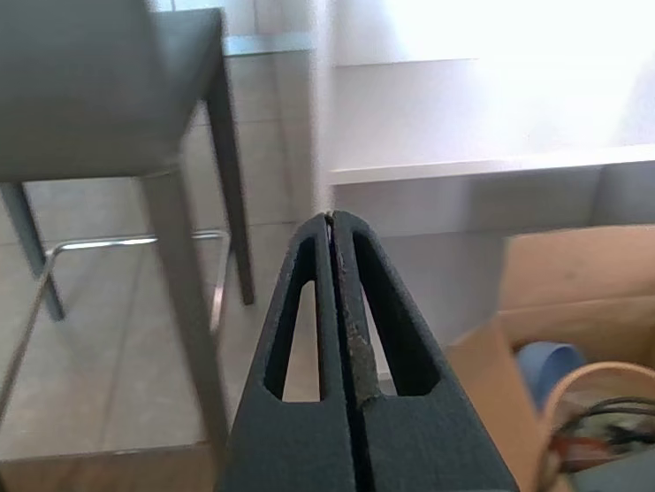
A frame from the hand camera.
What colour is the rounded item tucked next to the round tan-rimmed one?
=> It is blue.
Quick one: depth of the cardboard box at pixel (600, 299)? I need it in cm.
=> 74.2 cm
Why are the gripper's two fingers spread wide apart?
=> They aren't spread apart; the two fingers are closed against each other.
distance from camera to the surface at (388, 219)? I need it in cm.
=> 101.8 cm
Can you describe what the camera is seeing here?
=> The gripper's dark, pointed fingers are closed together in the middle of the view. A chair or stool with a metal footrest stands on the tiled floor to the left, and pale shelving is behind the gripper. At the lower right is an open container with several items inside, including something round and some dark cables.
